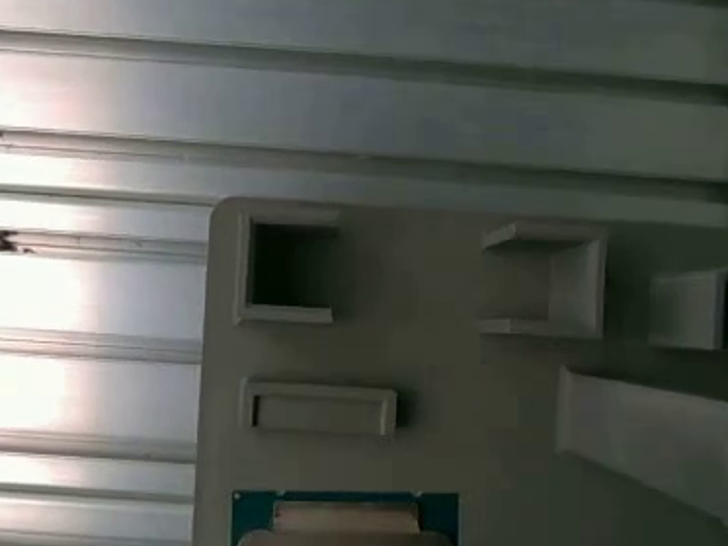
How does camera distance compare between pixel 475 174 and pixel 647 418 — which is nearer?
pixel 647 418

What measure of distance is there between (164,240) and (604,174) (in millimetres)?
178

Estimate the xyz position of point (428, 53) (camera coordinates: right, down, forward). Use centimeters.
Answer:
(2.5, -8.7, 31.6)

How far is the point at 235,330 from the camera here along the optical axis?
29.8cm

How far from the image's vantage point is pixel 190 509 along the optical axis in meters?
0.30

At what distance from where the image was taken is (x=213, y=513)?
0.959 ft

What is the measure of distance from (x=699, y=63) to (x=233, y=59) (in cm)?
18.8

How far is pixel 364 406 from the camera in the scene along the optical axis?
290 millimetres

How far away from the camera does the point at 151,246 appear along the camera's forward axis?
11.92 inches

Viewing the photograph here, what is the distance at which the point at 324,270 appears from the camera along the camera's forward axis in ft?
0.99

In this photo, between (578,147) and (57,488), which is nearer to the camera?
(57,488)

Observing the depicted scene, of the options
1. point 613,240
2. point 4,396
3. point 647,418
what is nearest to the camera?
point 647,418

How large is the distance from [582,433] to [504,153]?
114mm

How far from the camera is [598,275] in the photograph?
273 mm

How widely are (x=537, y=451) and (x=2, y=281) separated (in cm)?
22.2

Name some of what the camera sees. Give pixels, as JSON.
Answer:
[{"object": "grey fixture tray", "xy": [611, 478]}]

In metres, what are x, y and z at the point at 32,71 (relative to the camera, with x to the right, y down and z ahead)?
(-0.132, -0.080, 0.299)

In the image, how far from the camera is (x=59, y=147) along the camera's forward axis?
11.83 inches
